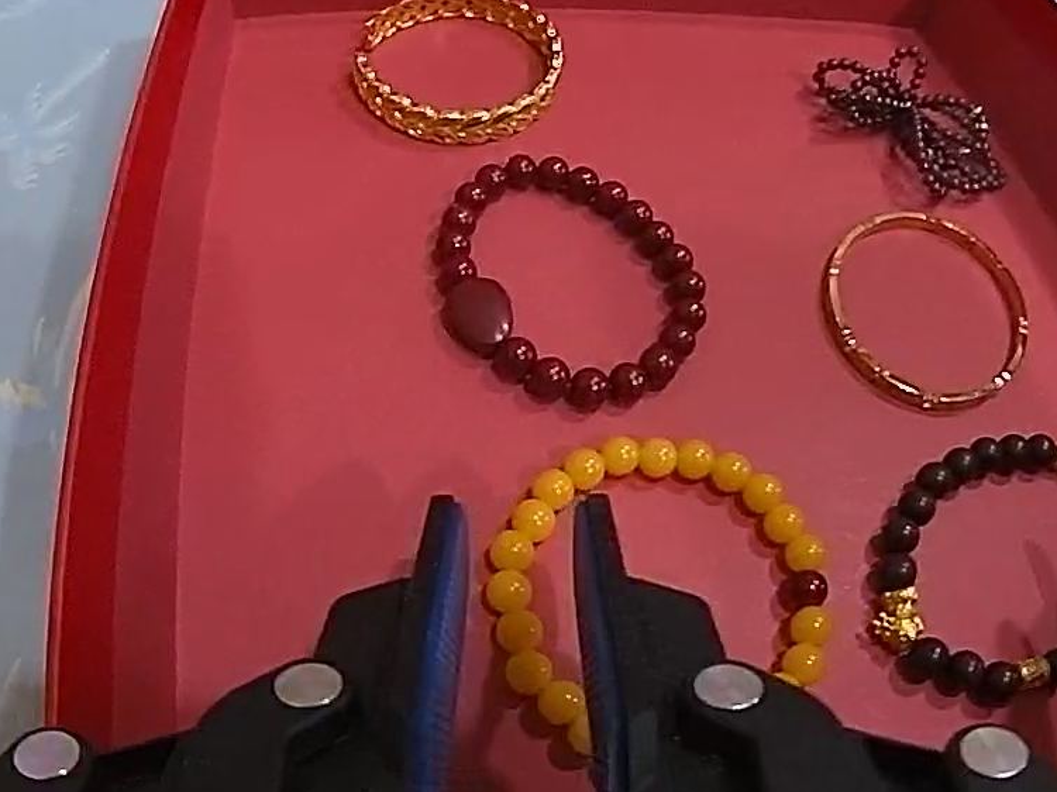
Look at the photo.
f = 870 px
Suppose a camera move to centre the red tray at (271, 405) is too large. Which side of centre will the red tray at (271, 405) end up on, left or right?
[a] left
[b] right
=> b
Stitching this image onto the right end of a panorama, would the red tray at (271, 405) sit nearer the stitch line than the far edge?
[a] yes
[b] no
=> a
